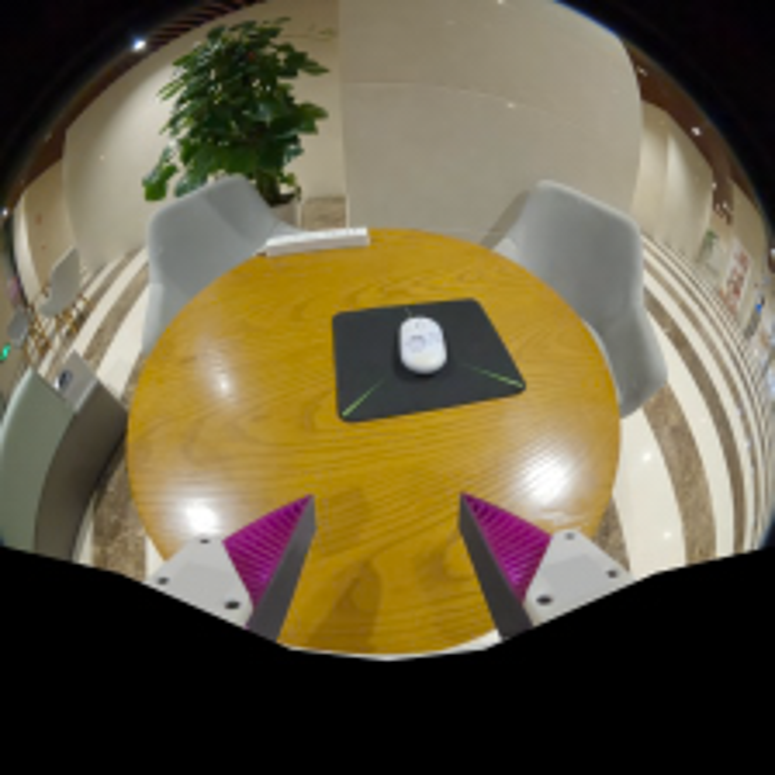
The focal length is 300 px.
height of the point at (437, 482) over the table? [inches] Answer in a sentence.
It's 0.0in up.
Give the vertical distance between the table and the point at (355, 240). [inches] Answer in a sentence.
Its height is 0.6in.
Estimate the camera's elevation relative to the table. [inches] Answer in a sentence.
The camera is at 12.1in.
